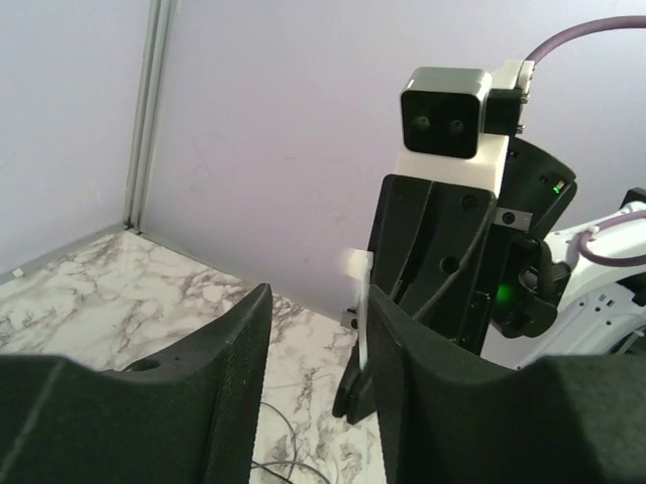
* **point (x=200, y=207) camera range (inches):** 34.4
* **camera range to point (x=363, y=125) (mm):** 737
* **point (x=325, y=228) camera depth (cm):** 82.5
